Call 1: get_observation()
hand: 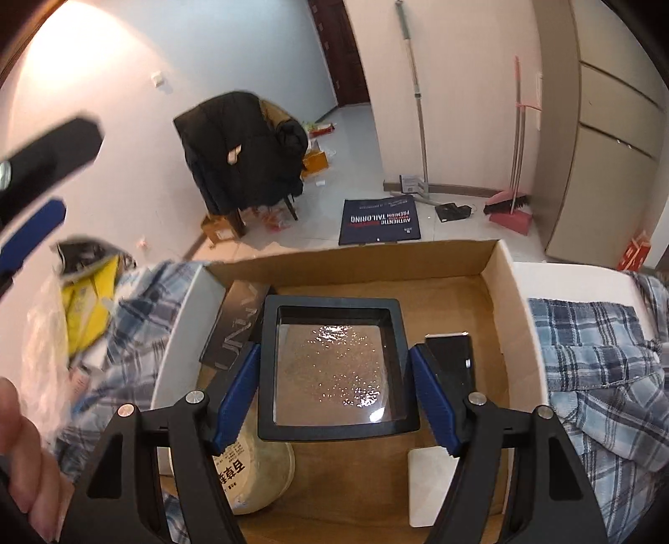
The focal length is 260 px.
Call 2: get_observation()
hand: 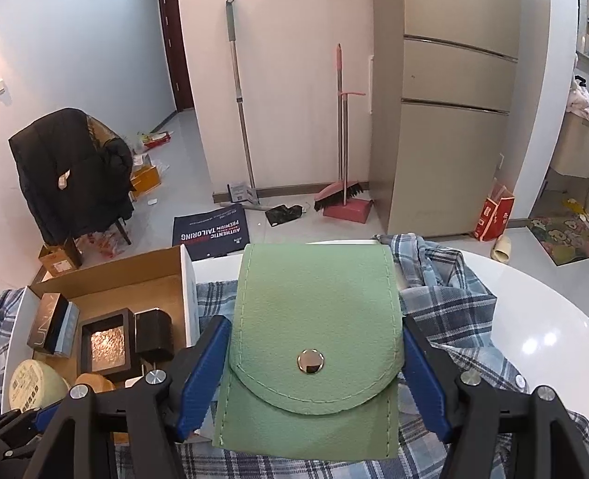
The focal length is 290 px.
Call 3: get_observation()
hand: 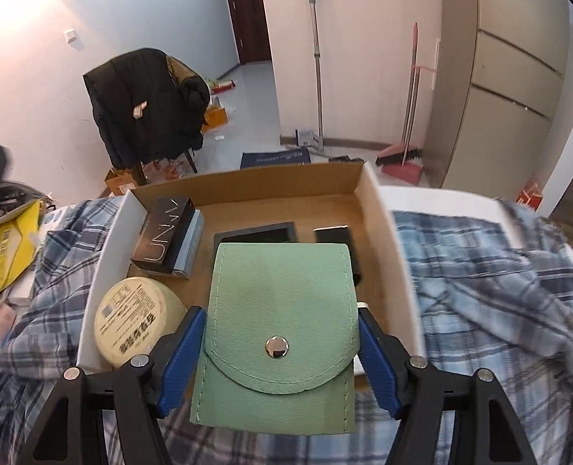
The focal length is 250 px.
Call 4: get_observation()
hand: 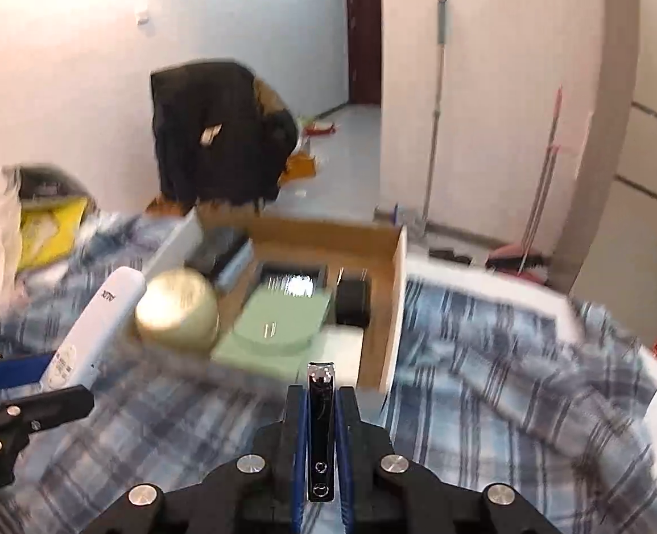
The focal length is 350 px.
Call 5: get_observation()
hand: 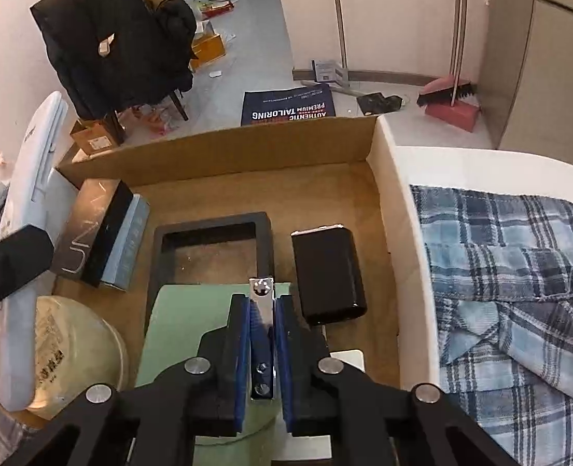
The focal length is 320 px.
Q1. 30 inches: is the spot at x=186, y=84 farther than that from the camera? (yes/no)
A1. Yes

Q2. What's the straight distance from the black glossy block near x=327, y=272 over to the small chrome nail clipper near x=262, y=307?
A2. The distance is about 1.5 inches.

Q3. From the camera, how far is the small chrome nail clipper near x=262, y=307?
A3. It's about 4.5 inches away.

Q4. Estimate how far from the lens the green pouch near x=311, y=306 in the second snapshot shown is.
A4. The depth is 4.5 inches.

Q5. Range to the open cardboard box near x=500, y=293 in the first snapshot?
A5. It's roughly 5.7 inches from the lens.

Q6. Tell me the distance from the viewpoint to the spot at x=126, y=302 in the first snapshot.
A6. It's roughly 9.2 inches from the lens.

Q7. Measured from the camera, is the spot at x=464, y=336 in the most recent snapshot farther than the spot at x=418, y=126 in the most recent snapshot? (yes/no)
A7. No

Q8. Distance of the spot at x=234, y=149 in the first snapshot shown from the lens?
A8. Somewhere near 41.8 inches.

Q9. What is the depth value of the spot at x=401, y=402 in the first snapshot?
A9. Roughly 4.0 inches from the viewpoint.

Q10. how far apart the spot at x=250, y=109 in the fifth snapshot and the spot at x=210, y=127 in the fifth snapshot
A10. About 8.2 inches apart.

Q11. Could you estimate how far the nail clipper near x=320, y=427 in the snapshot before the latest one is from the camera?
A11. 4.0 inches.

